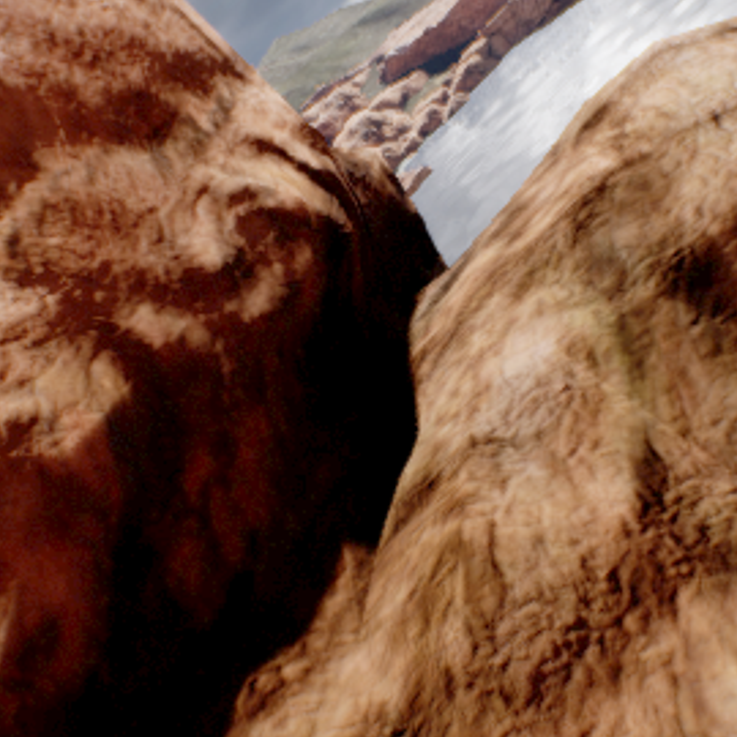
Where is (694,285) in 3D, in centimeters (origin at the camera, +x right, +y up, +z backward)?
(146, 38, -377)

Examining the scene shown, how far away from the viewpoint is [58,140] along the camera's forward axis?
4.09m

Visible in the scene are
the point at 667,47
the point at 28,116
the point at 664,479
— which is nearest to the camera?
the point at 664,479

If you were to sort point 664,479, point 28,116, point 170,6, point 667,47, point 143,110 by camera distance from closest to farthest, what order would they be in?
1. point 664,479
2. point 28,116
3. point 143,110
4. point 667,47
5. point 170,6

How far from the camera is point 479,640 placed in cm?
300

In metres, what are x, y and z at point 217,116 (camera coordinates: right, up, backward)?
(-0.85, 1.45, -4.94)

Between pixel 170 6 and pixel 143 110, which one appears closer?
pixel 143 110

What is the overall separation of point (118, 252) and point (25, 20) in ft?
4.91

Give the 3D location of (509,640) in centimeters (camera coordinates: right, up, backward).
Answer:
(48, -90, -299)

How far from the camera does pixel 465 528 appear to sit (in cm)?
326

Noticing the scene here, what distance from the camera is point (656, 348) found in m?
3.76

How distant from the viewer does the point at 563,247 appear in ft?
14.7

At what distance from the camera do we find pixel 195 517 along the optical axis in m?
3.49

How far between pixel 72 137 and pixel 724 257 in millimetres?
3040

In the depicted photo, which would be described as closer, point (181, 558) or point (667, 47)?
point (181, 558)

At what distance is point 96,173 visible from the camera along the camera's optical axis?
4090 millimetres

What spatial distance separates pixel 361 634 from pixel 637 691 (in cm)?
110

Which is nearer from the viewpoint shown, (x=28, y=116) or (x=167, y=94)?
(x=28, y=116)

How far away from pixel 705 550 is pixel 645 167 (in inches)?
85.5

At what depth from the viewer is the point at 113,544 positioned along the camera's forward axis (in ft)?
10.6

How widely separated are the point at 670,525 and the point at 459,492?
0.81 m

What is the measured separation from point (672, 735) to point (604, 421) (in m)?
1.27

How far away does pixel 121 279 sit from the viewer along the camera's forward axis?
3811mm
